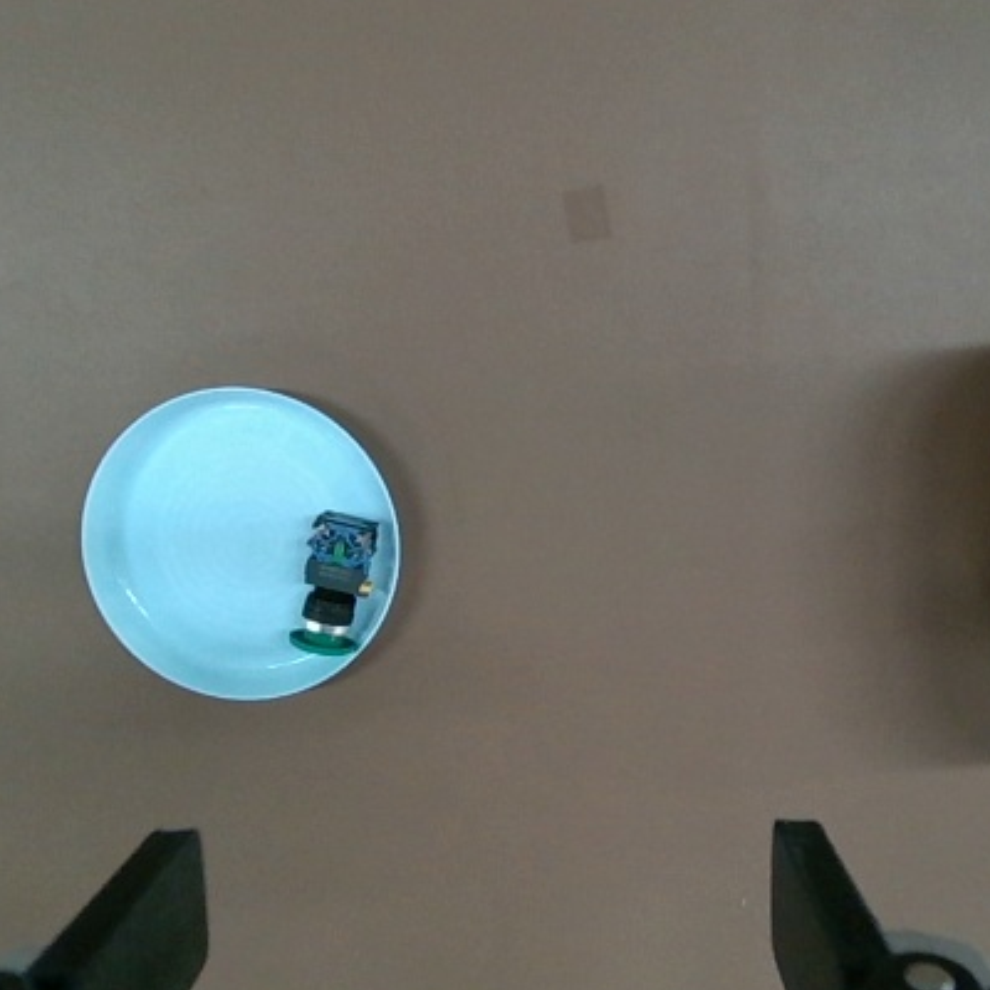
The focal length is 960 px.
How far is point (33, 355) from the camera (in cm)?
55.6
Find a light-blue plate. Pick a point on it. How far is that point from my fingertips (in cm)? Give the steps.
Where the fingertips would meet: at (494, 841), depth ≈ 16.4 cm
Light-blue plate: at (209, 493), depth ≈ 56.5 cm
Forward = object depth - fingertip depth = 56.5 - 16.4 = 40.1 cm
Right of the fingertips ≈ -19.4 cm
Down from the fingertips ≈ -5.3 cm
Straight-line distance = sqrt(forward^2 + right^2 + down^2) = sqrt(40.1^2 + (-19.4)^2 + (-5.3)^2) = 44.9 cm
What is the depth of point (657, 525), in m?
0.570
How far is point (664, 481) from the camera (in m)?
0.566
